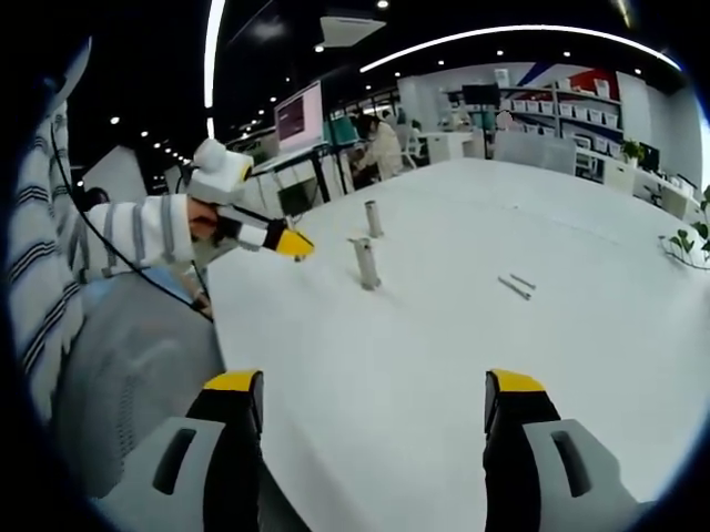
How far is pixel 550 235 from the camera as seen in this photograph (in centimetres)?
31.8

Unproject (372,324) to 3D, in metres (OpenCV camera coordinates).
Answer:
(0.006, 0.059, 0.250)

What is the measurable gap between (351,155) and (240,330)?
2.392 metres

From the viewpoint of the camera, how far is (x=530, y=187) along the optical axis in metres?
0.534

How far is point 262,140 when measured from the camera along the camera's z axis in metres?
4.229

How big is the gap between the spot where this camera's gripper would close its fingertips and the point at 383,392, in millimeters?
69

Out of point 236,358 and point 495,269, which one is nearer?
point 236,358

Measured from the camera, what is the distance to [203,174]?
206 millimetres

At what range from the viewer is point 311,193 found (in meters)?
2.295

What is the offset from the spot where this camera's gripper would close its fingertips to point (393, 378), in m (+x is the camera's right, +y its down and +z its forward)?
(0.019, 0.033, 0.064)

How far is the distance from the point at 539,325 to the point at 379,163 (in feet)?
7.856

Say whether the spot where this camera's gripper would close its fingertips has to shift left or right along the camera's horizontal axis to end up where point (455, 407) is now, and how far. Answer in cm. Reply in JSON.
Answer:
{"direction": "right", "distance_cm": 6.6}

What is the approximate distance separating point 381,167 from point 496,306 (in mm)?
2362

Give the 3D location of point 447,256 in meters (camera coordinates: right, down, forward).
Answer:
(0.118, -0.020, 0.329)

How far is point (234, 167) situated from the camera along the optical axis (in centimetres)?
22.3

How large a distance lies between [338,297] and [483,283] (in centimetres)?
18.4

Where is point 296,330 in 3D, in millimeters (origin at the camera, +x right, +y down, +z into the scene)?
(-83, 72, 262)

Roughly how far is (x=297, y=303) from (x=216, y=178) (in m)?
0.192

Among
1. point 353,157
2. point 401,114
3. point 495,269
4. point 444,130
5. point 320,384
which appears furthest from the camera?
point 401,114

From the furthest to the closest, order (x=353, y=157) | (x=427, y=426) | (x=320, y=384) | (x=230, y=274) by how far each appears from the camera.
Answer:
(x=353, y=157), (x=230, y=274), (x=320, y=384), (x=427, y=426)

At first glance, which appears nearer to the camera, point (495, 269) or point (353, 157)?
point (495, 269)

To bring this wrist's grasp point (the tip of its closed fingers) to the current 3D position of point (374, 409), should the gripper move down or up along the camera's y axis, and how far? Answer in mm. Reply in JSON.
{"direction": "down", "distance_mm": 52}

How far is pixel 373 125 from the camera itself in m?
2.072

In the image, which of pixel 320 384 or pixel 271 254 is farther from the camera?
pixel 271 254

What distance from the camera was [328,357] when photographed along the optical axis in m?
0.222

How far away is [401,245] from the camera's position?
15.08 inches

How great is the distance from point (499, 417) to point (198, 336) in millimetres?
344
